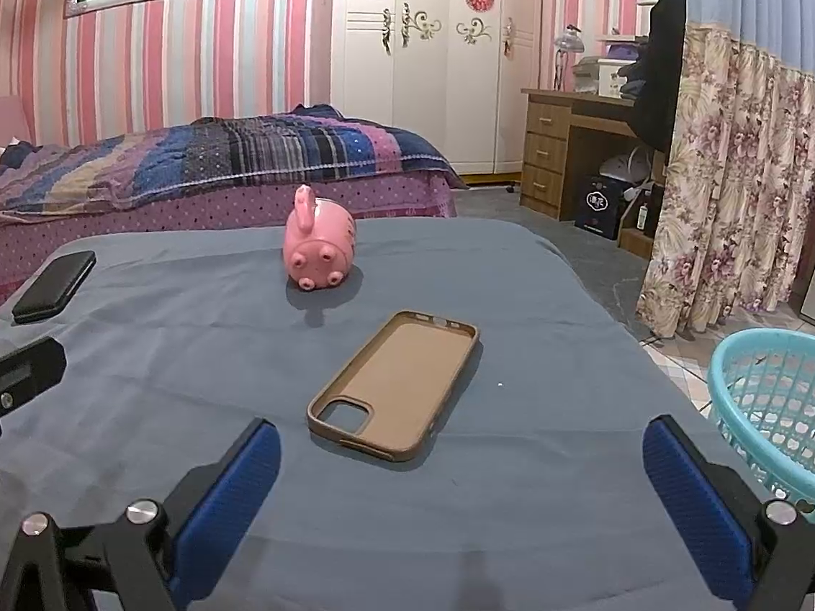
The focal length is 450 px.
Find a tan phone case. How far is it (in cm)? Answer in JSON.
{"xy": [404, 374], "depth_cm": 31.6}
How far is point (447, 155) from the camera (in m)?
3.02
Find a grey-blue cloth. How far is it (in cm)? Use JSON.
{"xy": [503, 591], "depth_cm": 17.1}
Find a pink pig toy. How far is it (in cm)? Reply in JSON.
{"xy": [320, 228], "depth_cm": 41.3}
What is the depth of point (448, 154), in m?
3.03
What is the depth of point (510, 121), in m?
3.16
